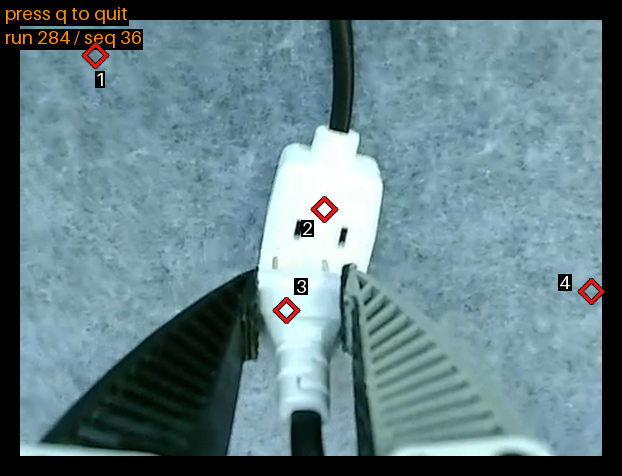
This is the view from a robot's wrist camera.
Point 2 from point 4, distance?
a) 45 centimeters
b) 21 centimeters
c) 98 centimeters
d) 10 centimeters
d
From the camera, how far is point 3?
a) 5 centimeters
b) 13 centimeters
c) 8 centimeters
b
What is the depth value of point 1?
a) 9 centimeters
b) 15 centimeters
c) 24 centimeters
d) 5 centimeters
b
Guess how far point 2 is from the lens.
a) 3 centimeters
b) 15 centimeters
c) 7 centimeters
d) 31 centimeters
b
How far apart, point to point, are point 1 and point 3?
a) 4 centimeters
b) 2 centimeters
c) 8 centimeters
c
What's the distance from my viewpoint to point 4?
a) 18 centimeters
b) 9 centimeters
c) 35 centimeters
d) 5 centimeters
a
